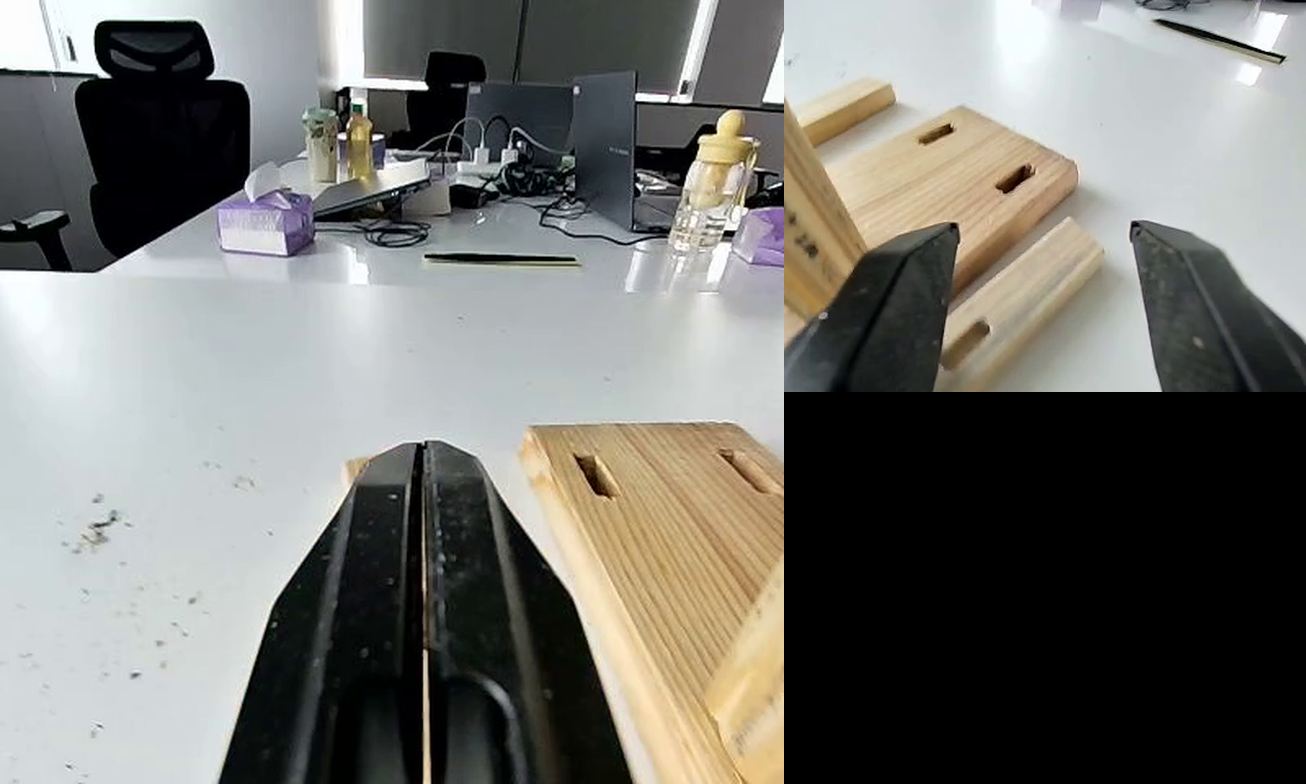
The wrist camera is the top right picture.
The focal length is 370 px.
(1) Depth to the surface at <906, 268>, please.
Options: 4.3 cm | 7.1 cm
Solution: 7.1 cm
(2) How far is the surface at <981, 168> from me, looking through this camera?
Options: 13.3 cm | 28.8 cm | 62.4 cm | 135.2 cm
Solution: 28.8 cm
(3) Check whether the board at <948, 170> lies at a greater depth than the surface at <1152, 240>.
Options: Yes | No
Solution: Yes
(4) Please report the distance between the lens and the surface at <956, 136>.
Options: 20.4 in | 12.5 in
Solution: 12.5 in
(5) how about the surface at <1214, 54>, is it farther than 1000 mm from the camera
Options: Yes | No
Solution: No
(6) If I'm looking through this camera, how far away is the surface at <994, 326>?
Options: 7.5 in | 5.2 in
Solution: 7.5 in
